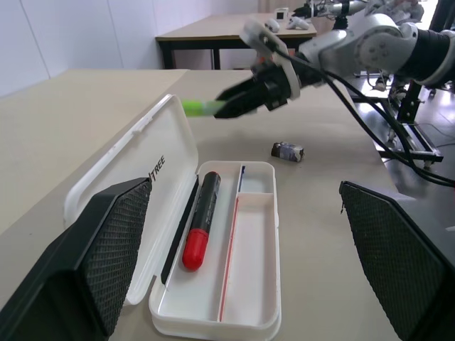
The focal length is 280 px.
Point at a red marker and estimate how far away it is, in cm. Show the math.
Pixel: (200, 229)
Endpoints: (192, 219), (210, 223)
Apparent size = sqrt((210 - 192)^2 + (223 - 219)^2) = 18 px
Actual size ≈ 1.7 cm
Distance from the camera = focal length * actual size / apparent size = 280 * 1.7 / 18 = 26.4 cm
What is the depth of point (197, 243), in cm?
23.5
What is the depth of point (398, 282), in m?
0.069
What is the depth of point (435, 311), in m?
0.059
